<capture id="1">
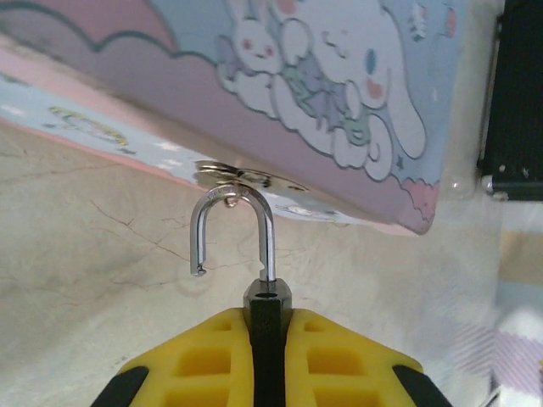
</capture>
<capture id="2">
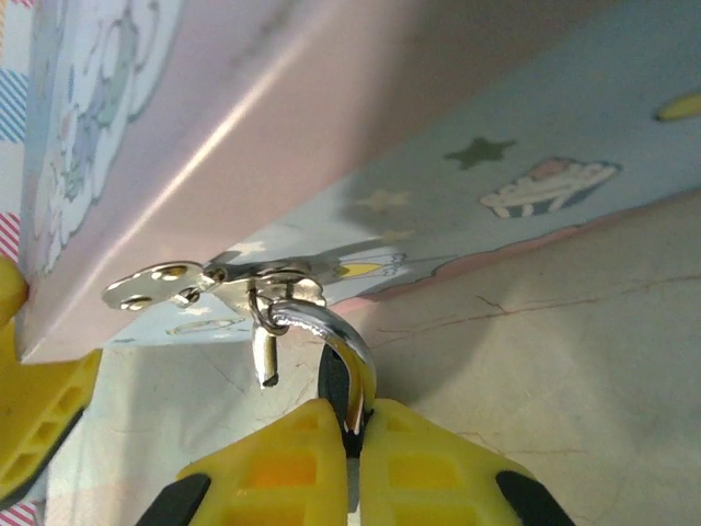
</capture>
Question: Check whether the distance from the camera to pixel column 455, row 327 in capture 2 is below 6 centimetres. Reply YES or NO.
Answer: NO

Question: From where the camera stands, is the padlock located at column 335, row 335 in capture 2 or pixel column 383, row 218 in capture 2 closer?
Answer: Pixel column 383, row 218 in capture 2.

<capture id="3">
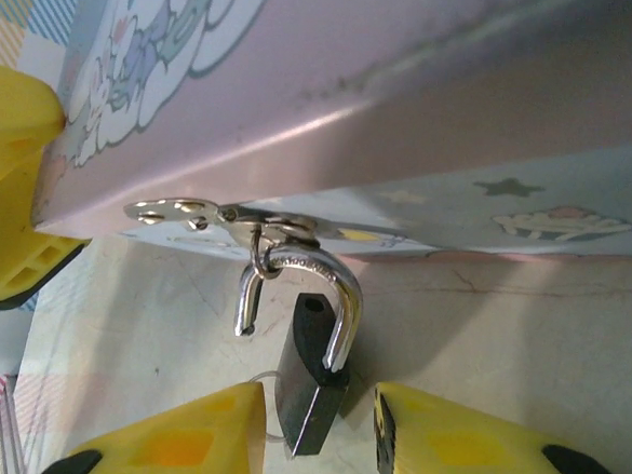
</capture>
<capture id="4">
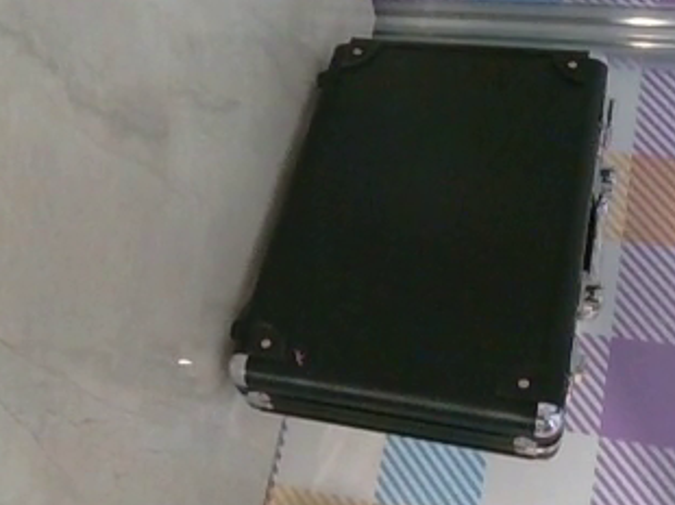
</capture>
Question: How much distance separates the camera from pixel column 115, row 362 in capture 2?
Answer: Roughly 30.8 centimetres.

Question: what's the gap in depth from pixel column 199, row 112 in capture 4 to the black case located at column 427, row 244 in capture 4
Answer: The gap is 7.8 centimetres.

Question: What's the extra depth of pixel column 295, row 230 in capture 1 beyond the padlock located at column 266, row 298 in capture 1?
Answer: Pixel column 295, row 230 in capture 1 is 11.6 centimetres farther back.

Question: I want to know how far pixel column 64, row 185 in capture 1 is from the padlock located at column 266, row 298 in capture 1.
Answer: Somewhere around 8.2 centimetres.

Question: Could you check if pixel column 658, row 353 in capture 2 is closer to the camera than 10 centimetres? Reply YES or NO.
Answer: YES

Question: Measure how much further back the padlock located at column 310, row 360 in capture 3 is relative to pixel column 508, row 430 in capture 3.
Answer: Something like 3.5 centimetres.

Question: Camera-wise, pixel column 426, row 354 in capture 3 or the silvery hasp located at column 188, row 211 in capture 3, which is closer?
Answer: The silvery hasp located at column 188, row 211 in capture 3 is closest.

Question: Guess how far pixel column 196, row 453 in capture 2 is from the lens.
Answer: It's about 19.7 centimetres away.

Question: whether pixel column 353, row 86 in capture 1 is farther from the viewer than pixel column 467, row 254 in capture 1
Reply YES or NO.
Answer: NO

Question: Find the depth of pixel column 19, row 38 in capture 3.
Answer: Looks like 51.6 centimetres.

